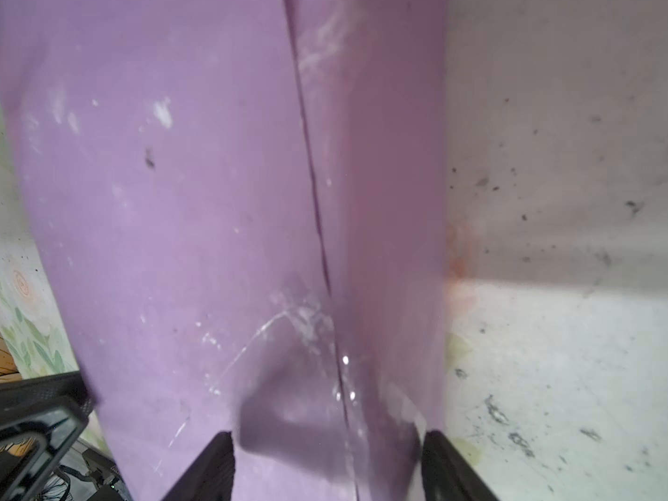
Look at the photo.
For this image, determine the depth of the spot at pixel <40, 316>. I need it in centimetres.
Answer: approx. 37.2 cm
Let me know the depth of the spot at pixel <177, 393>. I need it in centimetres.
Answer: approx. 10.4 cm
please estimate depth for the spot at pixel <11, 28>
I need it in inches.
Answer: approx. 3.5 in
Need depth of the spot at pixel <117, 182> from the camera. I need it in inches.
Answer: approx. 3.3 in
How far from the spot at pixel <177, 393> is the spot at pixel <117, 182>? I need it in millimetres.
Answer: approx. 66 mm
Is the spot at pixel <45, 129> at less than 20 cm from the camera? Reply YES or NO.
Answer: YES
